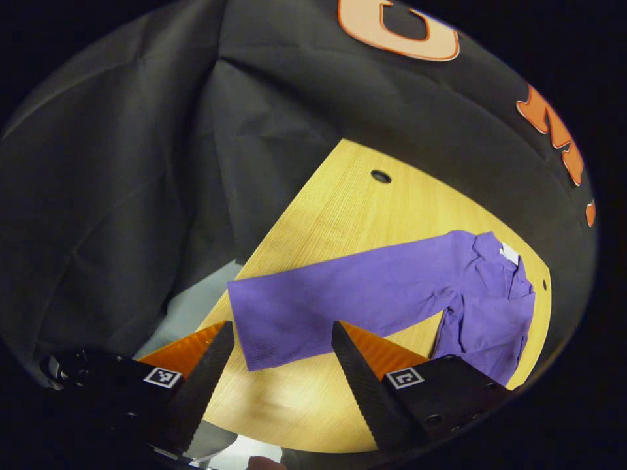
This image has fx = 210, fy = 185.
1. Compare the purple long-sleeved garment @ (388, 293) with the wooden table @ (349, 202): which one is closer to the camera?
the purple long-sleeved garment
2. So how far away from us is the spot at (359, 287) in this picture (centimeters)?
27.7 cm
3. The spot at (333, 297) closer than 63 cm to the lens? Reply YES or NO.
YES
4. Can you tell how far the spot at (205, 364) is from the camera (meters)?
0.077 m
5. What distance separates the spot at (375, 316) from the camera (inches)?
9.9 in
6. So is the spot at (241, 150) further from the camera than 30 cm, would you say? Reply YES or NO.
YES
